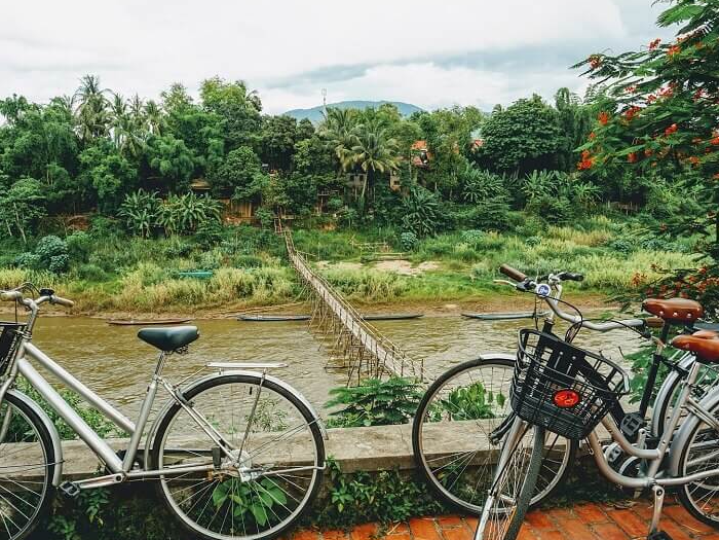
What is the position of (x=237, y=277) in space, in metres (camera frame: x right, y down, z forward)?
(-3.91, 0.23, 17.95)

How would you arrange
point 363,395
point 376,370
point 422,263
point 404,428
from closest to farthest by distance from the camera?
point 404,428
point 363,395
point 376,370
point 422,263

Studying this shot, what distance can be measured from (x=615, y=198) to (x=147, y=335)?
31213 millimetres

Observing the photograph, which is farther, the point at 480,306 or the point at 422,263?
the point at 422,263

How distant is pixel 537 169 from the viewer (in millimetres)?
30496

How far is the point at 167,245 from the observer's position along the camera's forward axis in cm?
2163

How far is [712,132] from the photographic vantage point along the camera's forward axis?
2.97 meters

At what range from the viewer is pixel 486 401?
3.22 metres

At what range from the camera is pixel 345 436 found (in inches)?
92.9

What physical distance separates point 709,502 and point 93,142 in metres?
27.2

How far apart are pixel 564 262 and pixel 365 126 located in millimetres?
11685

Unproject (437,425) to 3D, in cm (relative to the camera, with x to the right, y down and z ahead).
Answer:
(34, 67, 243)

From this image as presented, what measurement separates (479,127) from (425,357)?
84.7 feet

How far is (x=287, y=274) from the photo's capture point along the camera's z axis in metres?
19.0

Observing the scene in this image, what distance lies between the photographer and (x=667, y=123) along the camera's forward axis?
3.01m

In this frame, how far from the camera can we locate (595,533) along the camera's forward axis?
6.81 feet

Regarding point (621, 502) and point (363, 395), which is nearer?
point (621, 502)

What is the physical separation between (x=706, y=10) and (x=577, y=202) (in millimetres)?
26734

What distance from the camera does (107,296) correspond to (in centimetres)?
1745

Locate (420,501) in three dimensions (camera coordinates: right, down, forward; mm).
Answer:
(239, 909, 2197)

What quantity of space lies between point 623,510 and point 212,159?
25223mm

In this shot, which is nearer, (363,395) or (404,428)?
(404,428)

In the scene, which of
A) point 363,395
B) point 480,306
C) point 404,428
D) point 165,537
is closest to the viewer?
point 165,537
